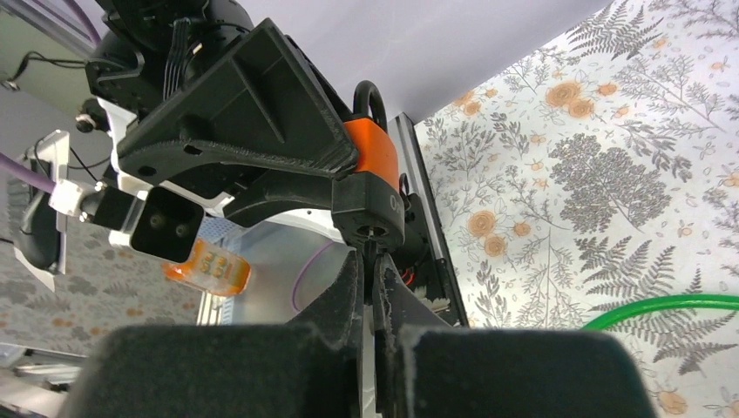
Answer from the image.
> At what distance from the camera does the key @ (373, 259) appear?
about 5.3 inches
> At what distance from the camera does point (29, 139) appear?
about 72.3 inches
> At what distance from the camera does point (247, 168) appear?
about 8.8 inches
